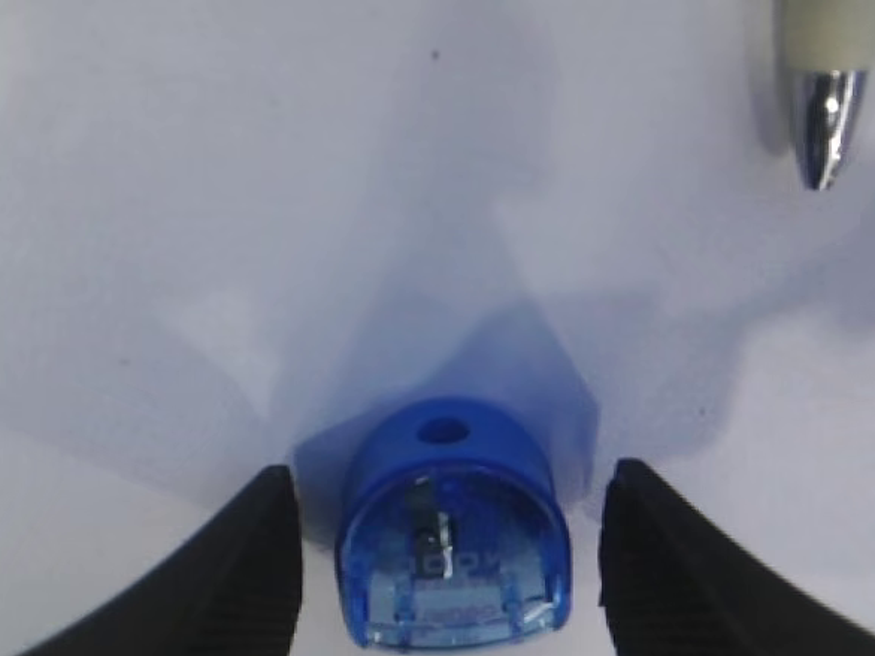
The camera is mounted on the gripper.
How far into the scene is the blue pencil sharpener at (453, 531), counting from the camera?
0.108 m
